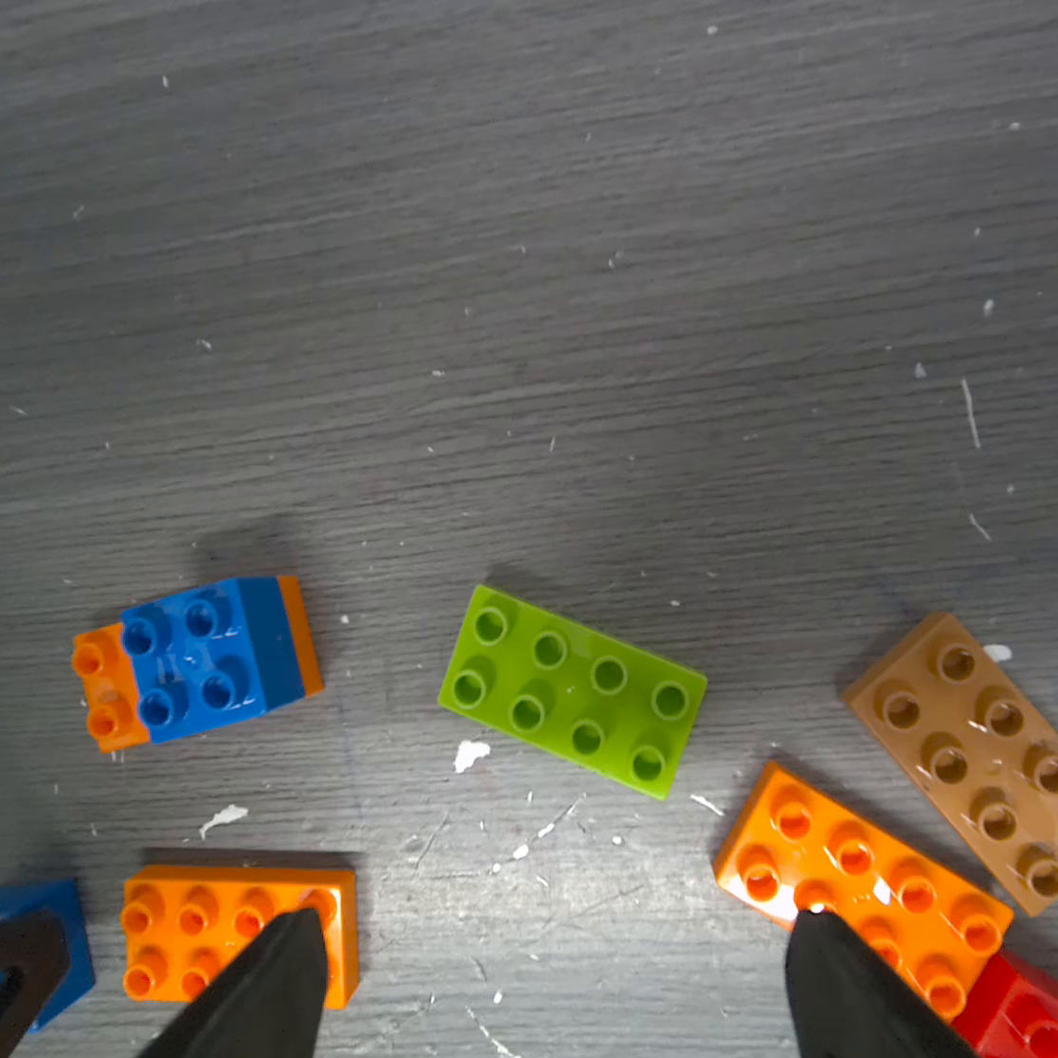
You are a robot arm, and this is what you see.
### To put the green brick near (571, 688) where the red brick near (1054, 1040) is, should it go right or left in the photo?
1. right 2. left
1.

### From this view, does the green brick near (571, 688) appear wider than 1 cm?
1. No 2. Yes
2.

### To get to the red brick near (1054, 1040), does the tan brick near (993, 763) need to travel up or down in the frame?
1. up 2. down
2.

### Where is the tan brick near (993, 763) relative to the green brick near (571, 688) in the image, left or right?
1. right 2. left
1.

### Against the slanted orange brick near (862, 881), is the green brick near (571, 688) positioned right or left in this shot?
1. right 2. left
2.

